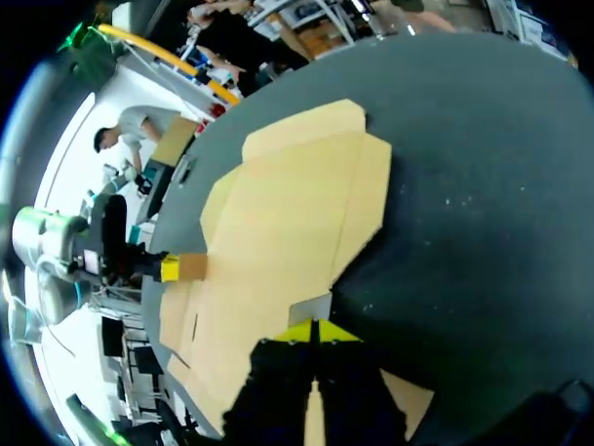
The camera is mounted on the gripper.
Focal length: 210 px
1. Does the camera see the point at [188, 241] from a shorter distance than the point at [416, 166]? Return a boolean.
False
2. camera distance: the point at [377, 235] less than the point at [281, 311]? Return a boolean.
True
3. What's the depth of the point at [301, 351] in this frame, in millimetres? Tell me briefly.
Approximately 64 mm.
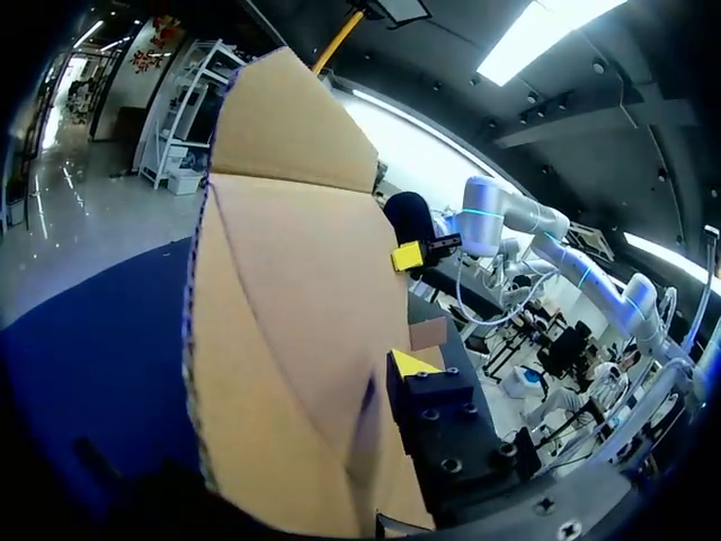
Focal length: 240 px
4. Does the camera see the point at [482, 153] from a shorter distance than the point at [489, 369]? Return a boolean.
False
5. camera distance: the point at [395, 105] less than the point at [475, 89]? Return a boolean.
False
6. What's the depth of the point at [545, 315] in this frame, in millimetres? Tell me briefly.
Approximately 3944 mm.
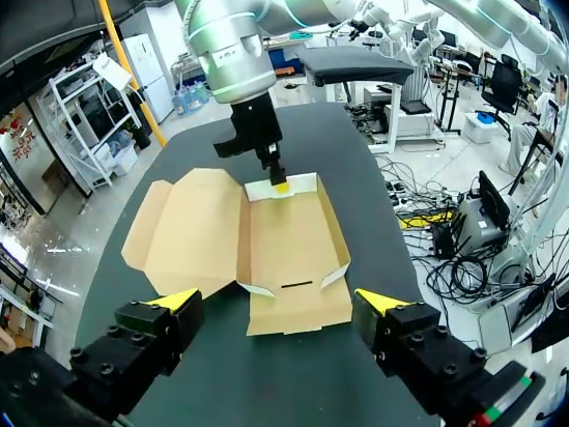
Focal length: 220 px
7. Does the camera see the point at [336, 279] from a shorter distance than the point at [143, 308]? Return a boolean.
False
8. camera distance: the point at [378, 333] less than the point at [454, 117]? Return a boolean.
True
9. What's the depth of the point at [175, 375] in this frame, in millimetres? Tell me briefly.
Approximately 229 mm.
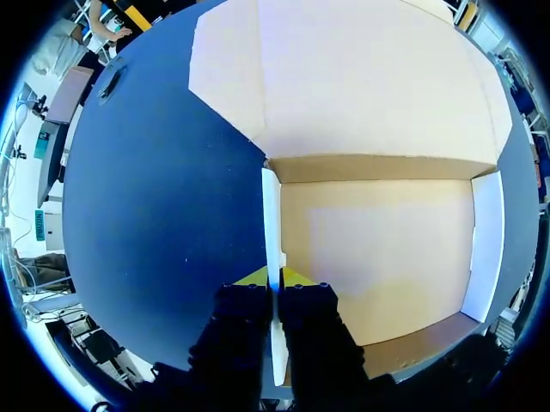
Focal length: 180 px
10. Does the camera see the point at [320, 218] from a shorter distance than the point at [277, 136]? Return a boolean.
False
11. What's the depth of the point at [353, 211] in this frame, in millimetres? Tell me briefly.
Approximately 112 mm.
